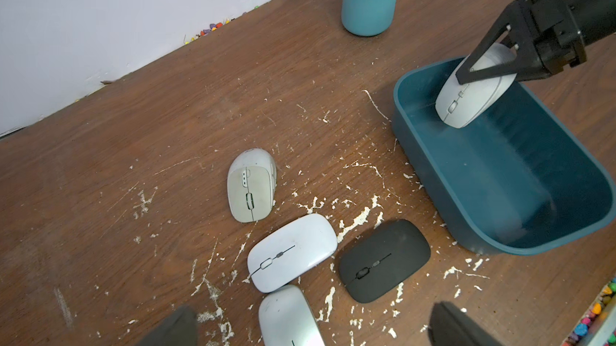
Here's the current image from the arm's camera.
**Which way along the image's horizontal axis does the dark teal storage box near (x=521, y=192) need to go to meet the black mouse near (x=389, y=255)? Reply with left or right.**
left

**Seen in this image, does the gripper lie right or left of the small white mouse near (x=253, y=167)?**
right

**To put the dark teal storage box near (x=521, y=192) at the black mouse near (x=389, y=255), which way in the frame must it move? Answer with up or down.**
down

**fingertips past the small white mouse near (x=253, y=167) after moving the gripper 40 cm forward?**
yes

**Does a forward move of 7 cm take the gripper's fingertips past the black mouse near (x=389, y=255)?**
no

